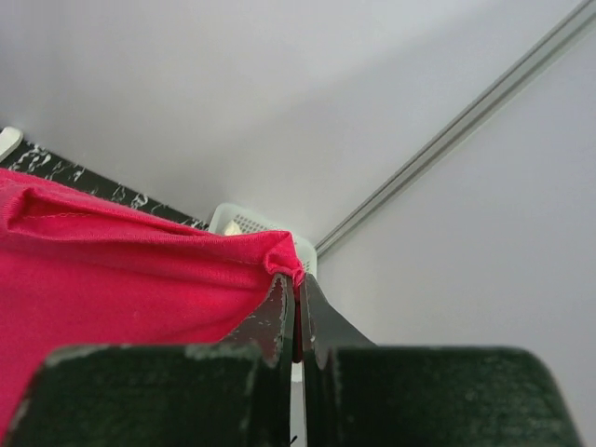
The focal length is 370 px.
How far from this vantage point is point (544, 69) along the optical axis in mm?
537

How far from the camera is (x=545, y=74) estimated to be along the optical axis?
21.06 inches

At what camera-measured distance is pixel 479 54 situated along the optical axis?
553 mm

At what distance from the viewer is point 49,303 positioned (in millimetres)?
167

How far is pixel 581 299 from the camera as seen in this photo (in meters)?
0.38

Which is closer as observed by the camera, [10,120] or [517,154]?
[517,154]

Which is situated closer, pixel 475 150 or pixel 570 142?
pixel 570 142

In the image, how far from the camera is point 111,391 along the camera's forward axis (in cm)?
3.1

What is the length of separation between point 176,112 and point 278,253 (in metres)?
0.61

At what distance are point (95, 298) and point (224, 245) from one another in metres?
0.07

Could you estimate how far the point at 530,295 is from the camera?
42.6 centimetres

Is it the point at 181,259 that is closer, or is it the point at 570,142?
the point at 181,259

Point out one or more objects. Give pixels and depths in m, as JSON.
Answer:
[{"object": "shirt", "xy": [121, 270], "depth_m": 0.166}]

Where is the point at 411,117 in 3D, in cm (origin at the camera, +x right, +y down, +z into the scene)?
(19.2, -19.3, 63.8)

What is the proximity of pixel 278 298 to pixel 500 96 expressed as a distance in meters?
0.62

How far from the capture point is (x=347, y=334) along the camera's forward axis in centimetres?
8.1

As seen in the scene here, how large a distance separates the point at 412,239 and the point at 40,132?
75.6 centimetres

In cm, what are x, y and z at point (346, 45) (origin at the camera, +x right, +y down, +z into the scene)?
(7.0, -28.2, 56.0)
